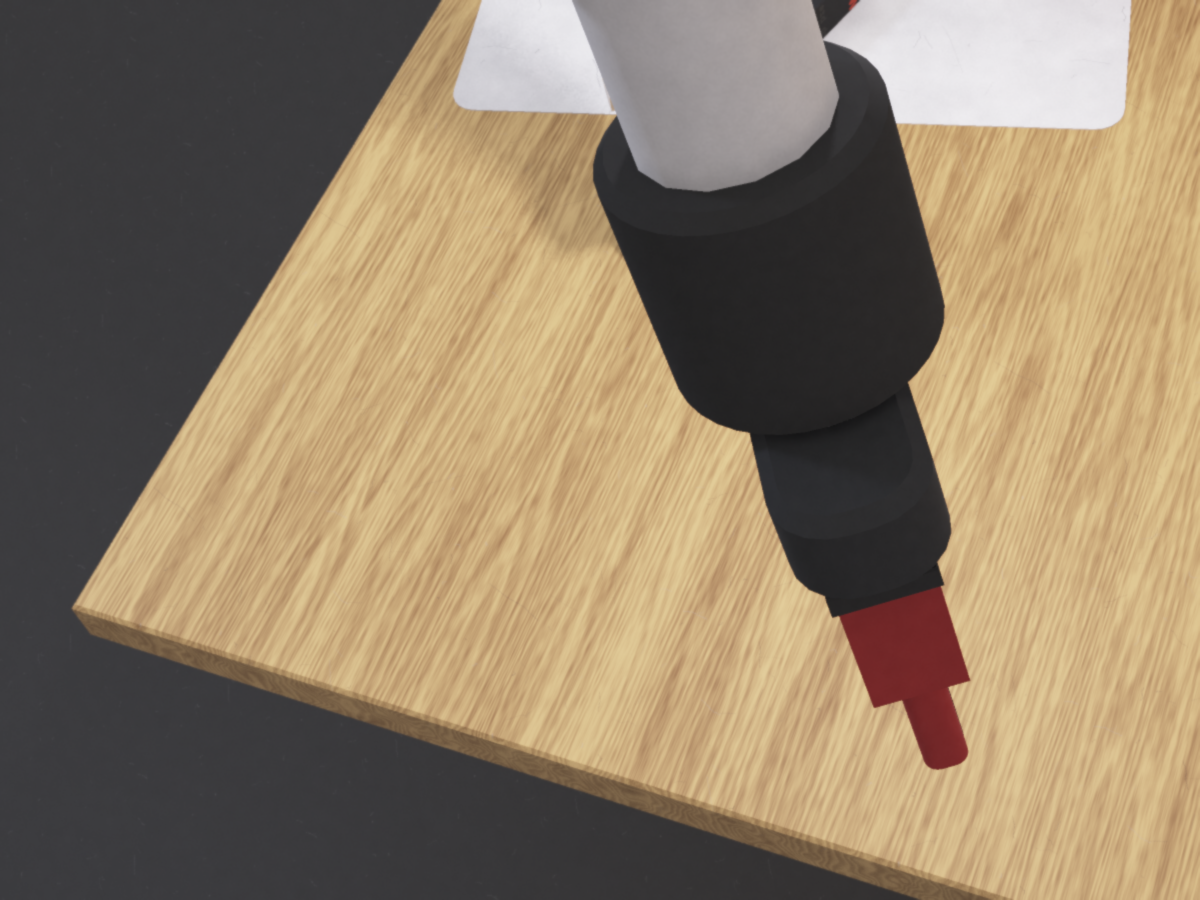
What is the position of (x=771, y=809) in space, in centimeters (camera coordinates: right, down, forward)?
(7.2, 15.2, 82.2)

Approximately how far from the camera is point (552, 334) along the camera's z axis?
38.79 inches

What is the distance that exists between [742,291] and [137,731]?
4.931ft

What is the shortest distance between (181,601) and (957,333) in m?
0.396

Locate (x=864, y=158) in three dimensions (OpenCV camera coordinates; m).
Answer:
(0.048, -0.053, 0.352)

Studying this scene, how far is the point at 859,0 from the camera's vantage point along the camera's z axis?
108.4 centimetres

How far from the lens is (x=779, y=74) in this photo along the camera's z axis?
0.342 m

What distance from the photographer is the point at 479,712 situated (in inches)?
34.22

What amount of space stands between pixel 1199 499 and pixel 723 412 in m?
0.543

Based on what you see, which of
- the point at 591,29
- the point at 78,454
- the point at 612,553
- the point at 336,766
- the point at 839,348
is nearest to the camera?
the point at 591,29

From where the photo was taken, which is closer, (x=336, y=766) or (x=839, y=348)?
(x=839, y=348)

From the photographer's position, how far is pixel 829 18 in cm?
106.7

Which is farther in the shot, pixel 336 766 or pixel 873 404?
pixel 336 766

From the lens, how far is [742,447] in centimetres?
92.8

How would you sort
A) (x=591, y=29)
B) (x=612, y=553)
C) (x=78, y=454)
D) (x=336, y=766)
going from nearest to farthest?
(x=591, y=29) < (x=612, y=553) < (x=336, y=766) < (x=78, y=454)

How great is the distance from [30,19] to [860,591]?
7.142 feet

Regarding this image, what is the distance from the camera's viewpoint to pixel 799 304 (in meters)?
0.362

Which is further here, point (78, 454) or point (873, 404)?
point (78, 454)

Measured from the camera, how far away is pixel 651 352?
3.179ft

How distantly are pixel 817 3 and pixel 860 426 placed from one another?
71.0 centimetres

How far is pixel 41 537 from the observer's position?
6.261 feet

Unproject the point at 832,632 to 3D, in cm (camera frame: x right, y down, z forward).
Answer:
(10.3, 8.1, 86.5)

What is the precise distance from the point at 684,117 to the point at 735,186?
18 millimetres
